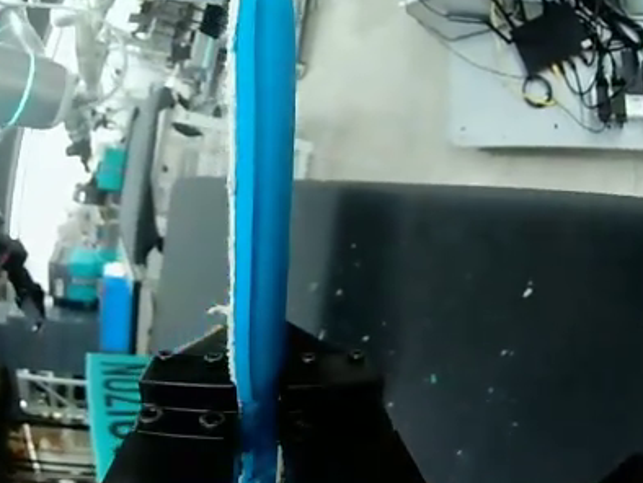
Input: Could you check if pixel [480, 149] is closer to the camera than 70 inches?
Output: Yes.
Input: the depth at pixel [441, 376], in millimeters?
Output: Somewhere near 161 millimeters.
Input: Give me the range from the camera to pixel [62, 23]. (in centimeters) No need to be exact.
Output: Roughly 80 centimeters from the viewpoint.
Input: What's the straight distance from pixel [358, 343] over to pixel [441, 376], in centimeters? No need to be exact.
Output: Estimated: 6 centimeters.
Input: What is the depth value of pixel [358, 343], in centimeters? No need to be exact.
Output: That's 21 centimeters.
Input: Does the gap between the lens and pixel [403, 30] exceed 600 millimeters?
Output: Yes.
